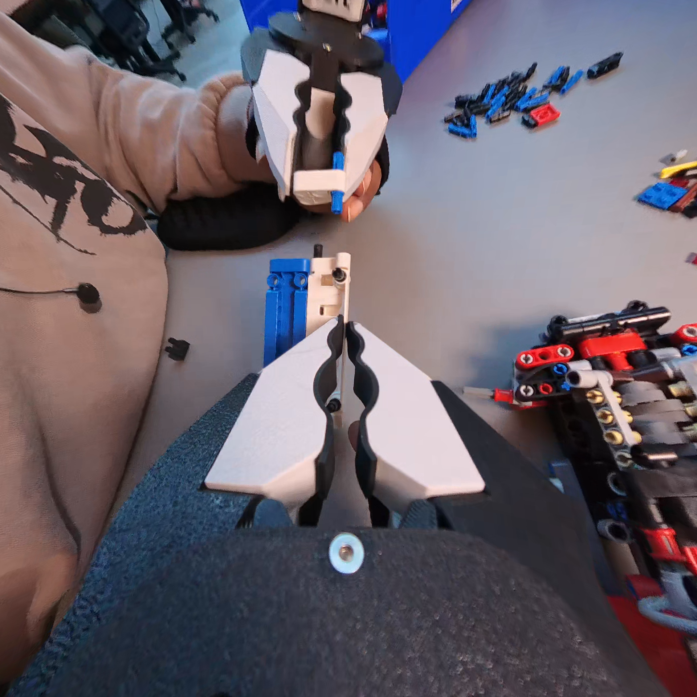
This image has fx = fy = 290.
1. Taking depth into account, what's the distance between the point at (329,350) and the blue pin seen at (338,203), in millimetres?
65 mm
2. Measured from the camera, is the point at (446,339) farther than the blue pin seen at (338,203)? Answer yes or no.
yes
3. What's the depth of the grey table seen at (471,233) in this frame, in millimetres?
Somewhere near 214 mm.
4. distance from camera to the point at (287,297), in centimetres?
I'd say 15.4 cm.
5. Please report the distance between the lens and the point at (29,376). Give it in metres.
The camera is 0.173 m from the point at (29,376).
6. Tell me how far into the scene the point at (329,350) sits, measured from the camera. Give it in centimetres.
Roughly 10.8 cm.
